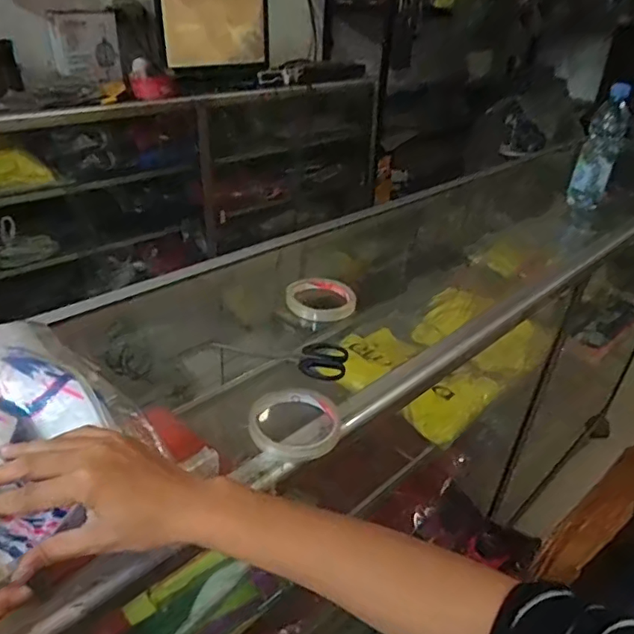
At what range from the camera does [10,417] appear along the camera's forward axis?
429 millimetres

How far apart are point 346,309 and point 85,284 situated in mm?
1633

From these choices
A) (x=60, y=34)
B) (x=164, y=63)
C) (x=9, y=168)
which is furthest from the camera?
(x=164, y=63)

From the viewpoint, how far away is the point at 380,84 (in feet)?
8.966

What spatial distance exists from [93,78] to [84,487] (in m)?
2.008

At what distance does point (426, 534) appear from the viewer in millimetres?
1249

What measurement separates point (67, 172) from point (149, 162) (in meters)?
0.293

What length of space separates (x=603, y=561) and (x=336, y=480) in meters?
0.536

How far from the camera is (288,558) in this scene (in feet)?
1.232

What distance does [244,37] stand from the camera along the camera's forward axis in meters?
2.269

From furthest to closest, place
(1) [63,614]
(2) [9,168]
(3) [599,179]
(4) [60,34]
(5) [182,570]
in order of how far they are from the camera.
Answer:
(4) [60,34]
(2) [9,168]
(3) [599,179]
(5) [182,570]
(1) [63,614]

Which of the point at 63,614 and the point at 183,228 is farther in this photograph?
the point at 183,228

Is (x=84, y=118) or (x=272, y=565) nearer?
(x=272, y=565)

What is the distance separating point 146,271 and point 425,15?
5.693 feet

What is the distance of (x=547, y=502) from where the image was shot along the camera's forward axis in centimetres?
174.2

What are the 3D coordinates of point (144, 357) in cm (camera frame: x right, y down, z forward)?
(-77.2, 18.2, 247.6)

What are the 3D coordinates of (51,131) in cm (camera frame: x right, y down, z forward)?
(-83.5, -58.4, 173.8)

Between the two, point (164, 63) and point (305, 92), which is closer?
point (164, 63)

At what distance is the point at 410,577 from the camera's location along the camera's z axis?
1.218ft

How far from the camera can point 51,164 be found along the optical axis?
176.8 centimetres

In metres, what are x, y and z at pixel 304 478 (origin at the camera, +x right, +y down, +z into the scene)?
(-0.024, 0.318, 1.088)

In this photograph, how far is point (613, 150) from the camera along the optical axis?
3.853ft

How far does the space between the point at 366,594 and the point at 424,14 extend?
2.749 meters
